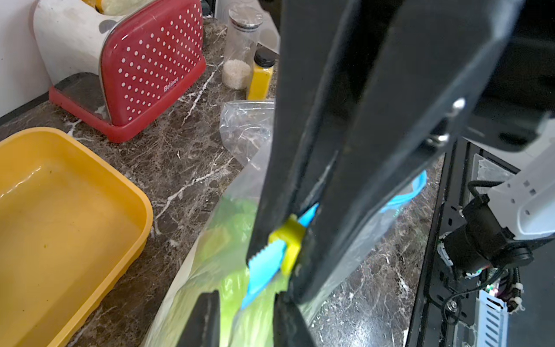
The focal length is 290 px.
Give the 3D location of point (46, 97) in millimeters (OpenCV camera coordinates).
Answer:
(-459, -140, 520)

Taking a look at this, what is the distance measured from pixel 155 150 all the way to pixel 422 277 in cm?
48.8

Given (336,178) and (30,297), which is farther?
(30,297)

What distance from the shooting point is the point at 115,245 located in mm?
403

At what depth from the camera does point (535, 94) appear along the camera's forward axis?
93 mm

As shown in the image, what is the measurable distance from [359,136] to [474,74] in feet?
0.084

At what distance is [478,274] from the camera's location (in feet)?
1.720

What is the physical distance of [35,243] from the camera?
0.373m

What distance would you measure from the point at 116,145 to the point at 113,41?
0.600 ft

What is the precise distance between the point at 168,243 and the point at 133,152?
170mm

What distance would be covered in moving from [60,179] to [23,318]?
179 millimetres

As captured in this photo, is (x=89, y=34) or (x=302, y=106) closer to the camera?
(x=302, y=106)

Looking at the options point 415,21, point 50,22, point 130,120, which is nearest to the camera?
point 415,21

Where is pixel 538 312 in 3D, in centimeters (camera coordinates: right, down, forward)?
(40.9, 20.1, 53.9)

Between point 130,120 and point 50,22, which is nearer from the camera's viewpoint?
point 50,22

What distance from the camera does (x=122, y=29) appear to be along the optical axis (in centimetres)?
37.5

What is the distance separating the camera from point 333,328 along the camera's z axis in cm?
43.8

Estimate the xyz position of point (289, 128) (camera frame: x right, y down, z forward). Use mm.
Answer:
(3, -12, 81)

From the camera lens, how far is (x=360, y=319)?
45.4 centimetres

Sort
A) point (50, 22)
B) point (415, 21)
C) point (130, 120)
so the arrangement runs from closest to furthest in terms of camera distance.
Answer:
1. point (415, 21)
2. point (50, 22)
3. point (130, 120)

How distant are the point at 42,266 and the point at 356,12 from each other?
463 millimetres

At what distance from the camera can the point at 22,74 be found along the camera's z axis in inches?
18.67

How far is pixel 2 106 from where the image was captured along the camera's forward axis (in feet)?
1.550
